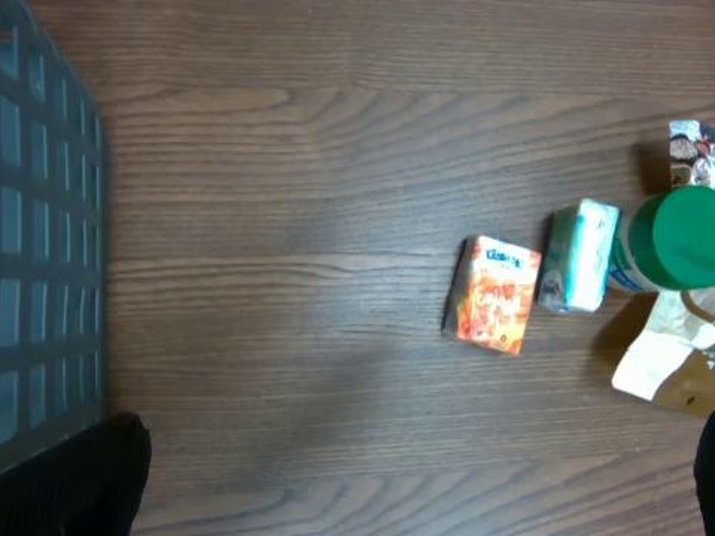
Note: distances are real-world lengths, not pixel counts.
Input: How far is pixel (55, 191) away from pixel (84, 451)?
Output: 20.4 cm
Input: How far is pixel (584, 432) away from pixel (599, 72)?
Output: 28.8 cm
Input: How far is pixel (298, 231) away from pixel (601, 392)?
Output: 25.9 cm
Input: How far does pixel (298, 231) lie from the point of view of this shot?
Output: 35.3 cm
Input: pixel (84, 451) vs pixel (599, 72), which is further away
Output: pixel (599, 72)
Input: Quick one: pixel (55, 191) nearer the lens than pixel (331, 317)? Reply YES or NO.
Output: YES
